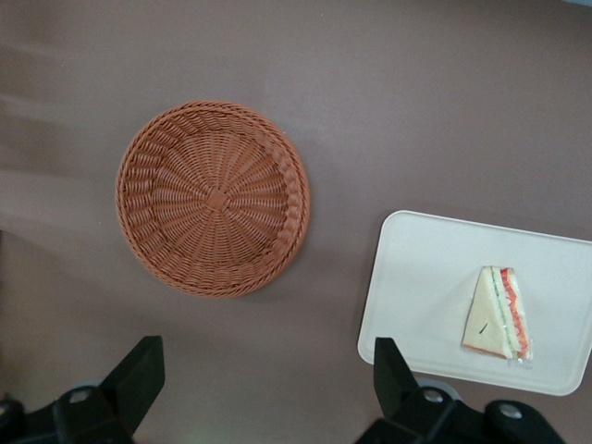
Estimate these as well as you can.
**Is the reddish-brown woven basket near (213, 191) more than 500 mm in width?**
No.

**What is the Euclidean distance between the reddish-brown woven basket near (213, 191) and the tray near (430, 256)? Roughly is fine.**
Approx. 364 mm.

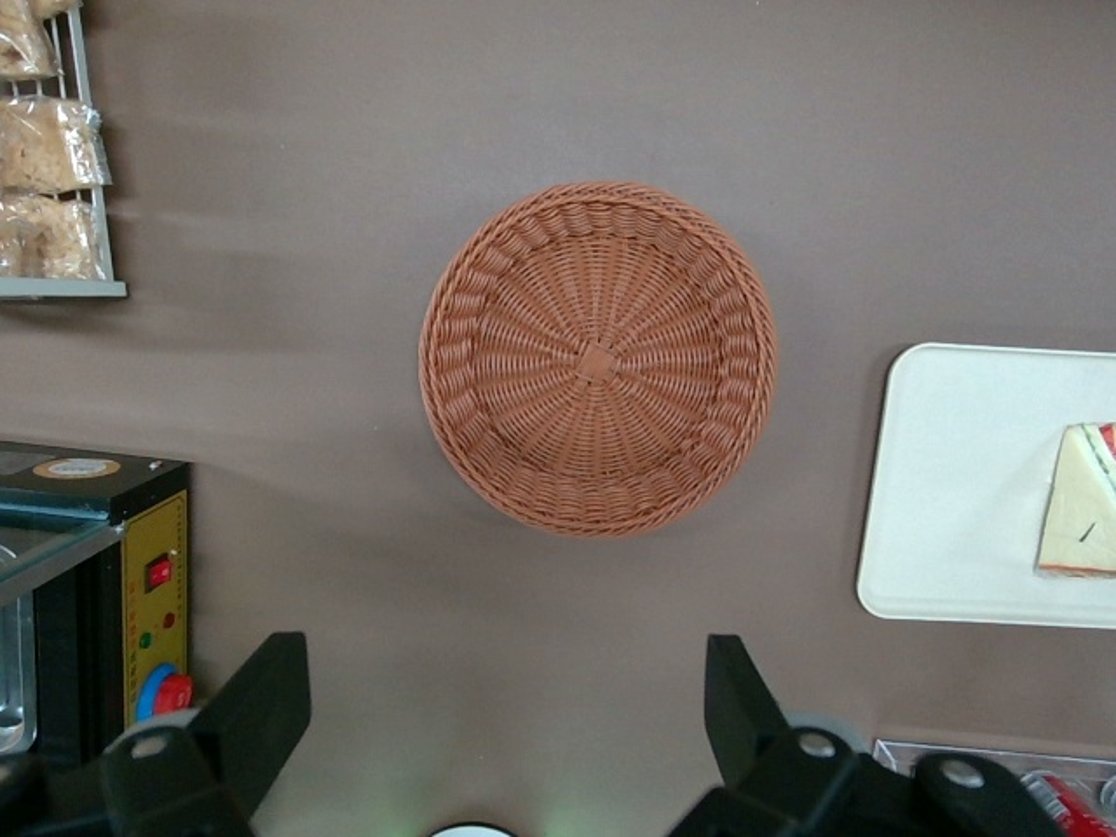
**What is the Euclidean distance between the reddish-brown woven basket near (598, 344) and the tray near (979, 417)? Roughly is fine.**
Approx. 358 mm.

